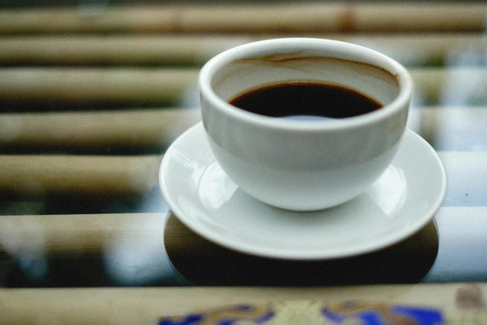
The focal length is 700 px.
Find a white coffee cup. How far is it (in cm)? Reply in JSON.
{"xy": [303, 142], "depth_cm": 29.4}
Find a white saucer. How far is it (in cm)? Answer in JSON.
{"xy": [301, 230], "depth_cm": 32.2}
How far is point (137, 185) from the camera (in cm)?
37.3
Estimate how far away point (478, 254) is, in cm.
32.3
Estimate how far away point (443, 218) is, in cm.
34.1
